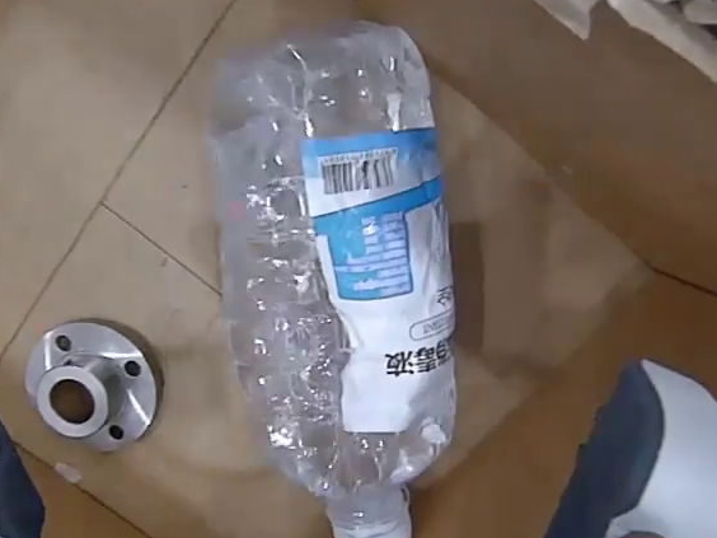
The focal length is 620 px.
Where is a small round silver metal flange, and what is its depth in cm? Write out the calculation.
Position in the image: (94, 389)
Edge pixels: (29, 357), (157, 406)
Span in pixels = sqrt((157 - 29)**2 + (406 - 357)**2) = 137 px
True span ~ 5.7 cm
Distance from the camera = focal length * true span / span in pixels = 620 * 5.7 / 137 = 25.8 cm
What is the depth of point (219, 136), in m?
0.195
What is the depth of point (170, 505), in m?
0.272
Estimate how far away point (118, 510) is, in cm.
27.4
